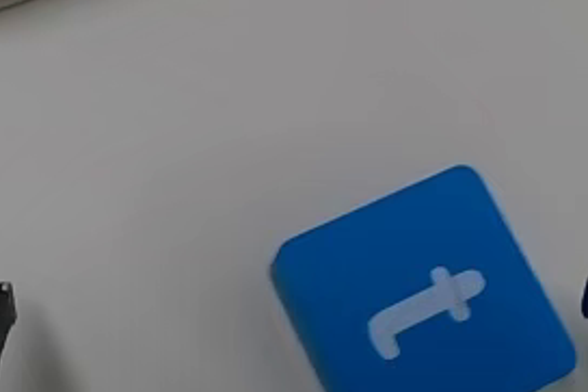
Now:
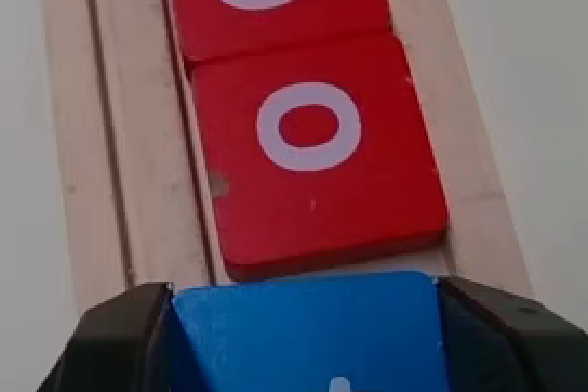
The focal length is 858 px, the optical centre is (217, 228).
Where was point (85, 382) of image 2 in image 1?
on the gripper
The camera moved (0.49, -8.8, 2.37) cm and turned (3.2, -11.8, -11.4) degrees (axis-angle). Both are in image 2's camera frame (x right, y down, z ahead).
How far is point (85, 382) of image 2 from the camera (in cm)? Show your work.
In image 1: it moves with the camera, so can't triangulate
Depth: about 7.4 cm
